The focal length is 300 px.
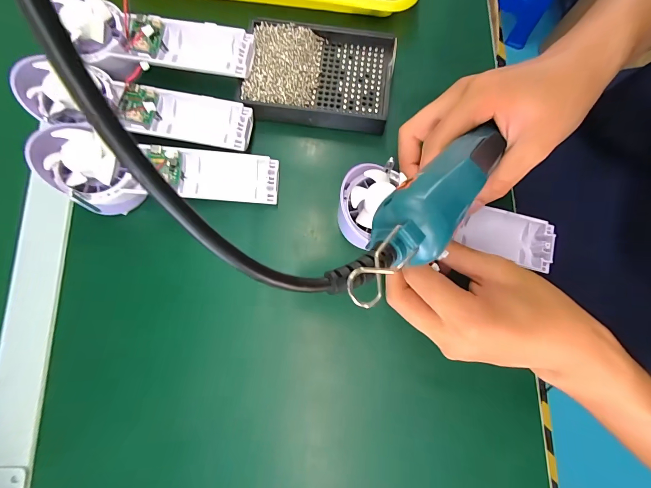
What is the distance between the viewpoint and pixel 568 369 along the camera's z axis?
203 millimetres

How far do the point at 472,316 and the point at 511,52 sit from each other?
1333 mm

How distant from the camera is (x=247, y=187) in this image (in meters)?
0.262

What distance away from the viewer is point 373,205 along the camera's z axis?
9.14 inches

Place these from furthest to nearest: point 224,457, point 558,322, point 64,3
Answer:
point 224,457 > point 64,3 > point 558,322

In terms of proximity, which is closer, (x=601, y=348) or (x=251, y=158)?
(x=601, y=348)

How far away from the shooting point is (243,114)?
0.876 ft

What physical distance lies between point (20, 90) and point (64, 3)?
3.40 inches

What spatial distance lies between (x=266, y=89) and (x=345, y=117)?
74 mm

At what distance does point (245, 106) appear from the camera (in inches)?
10.57

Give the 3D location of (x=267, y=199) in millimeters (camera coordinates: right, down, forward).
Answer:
(-50, -39, 265)

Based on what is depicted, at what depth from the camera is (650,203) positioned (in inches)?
9.44

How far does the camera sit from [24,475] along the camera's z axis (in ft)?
0.758

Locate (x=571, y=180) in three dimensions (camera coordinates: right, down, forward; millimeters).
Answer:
(221, -57, 274)

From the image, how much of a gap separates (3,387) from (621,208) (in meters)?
0.538

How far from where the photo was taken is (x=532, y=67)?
19.8 cm

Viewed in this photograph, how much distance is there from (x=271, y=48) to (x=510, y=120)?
21.0 cm

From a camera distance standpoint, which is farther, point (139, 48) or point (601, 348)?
point (139, 48)

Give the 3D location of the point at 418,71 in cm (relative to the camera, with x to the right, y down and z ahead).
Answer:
(9.1, -16.9, 29.8)

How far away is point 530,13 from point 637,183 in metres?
1.156

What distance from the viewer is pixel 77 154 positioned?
228 mm

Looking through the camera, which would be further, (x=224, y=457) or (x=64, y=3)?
(x=224, y=457)

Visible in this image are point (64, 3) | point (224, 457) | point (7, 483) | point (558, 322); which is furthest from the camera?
point (224, 457)
